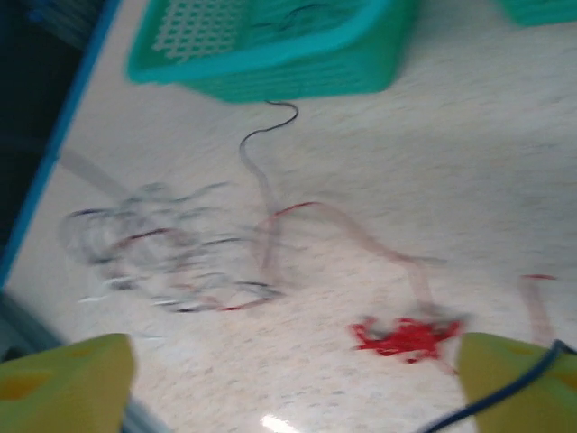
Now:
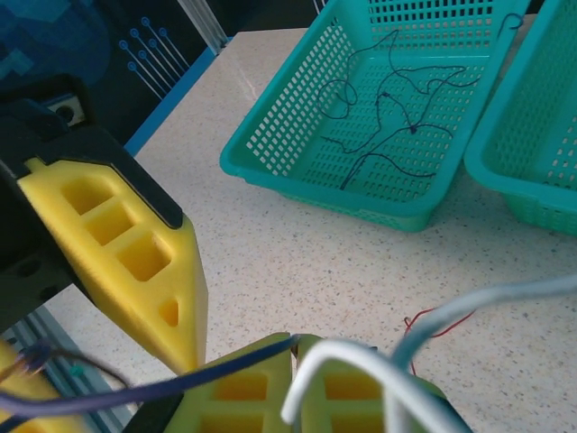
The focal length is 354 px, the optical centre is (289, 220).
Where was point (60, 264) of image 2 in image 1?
moved
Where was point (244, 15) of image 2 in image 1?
out of view
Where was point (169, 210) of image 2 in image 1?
moved
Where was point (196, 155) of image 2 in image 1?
[131, 95]
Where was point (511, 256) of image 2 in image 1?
[515, 77]
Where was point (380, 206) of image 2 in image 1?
[307, 42]
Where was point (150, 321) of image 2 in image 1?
moved
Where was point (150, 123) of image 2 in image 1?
[83, 79]
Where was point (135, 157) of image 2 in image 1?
[75, 120]
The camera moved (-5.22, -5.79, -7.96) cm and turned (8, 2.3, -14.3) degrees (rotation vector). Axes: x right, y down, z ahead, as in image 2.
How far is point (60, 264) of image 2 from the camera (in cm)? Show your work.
In image 1: it moved, so can't triangulate
Depth ≈ 12.7 cm
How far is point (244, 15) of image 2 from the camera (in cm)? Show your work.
In image 1: out of view, so can't triangulate
Depth ≈ 77.9 cm
